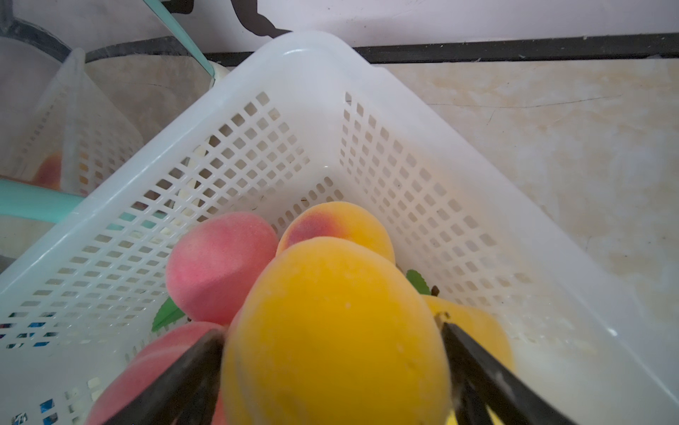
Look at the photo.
Operator: In the image, should the orange peach at (343, 220) move up or down to reach the white basket at (309, 129)?
Robot: Up
Operator: Does the claw lie to the left of the white basket at (309, 129) here?
Robot: No
